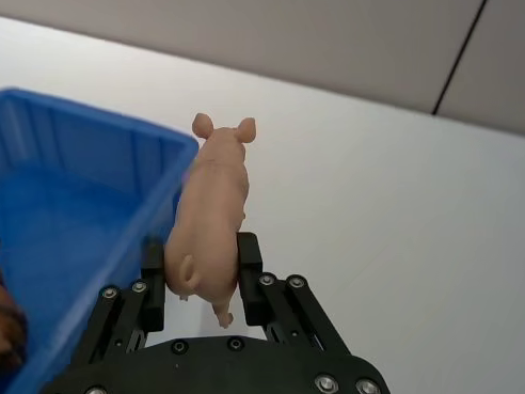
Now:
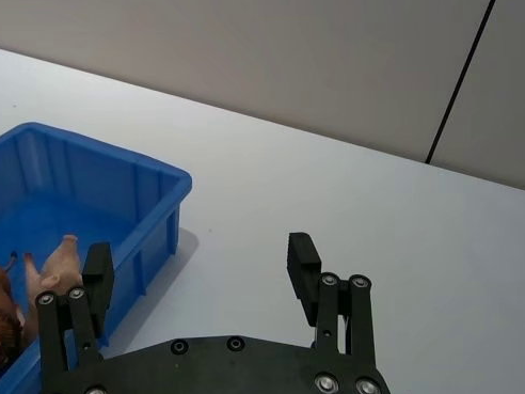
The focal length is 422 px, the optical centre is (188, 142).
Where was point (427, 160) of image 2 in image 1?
[434, 111]
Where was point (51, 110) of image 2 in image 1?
[30, 75]
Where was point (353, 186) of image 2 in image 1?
[364, 143]
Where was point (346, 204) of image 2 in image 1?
[358, 163]
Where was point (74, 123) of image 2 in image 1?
[56, 88]
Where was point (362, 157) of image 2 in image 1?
[370, 112]
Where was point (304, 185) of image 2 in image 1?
[312, 144]
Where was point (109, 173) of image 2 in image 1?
[103, 142]
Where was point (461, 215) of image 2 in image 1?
[478, 169]
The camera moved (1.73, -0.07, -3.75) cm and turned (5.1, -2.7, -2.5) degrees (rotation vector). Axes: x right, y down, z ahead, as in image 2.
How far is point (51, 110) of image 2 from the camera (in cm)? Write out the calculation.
Same point in image 1: (30, 75)
Lens distortion: small
With the camera's turn undone = (30, 75) rotated by (-5.1, 2.7, 2.5) degrees = (56, 108)
Parallax in x = 56 - 51 = 5 px, too small to triangulate
Depth by eye ~ 55.4 cm
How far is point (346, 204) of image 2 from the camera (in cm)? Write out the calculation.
Same point in image 1: (358, 163)
Lens distortion: small
With the camera's turn undone = (358, 163) rotated by (-5.1, 2.7, 2.5) degrees = (381, 210)
Parallax in x = 381 - 346 = 35 px
Pixels from centre = 381 - 188 = 193 px
Depth = (focal length * move right - pixels from centre * move ahead) / parallax = (422 * 1.73 - 193 * (-3.75)) / 35 = (730.06 - (-723.75)) / 35 = 1453.81 / 35 = 41.5 cm
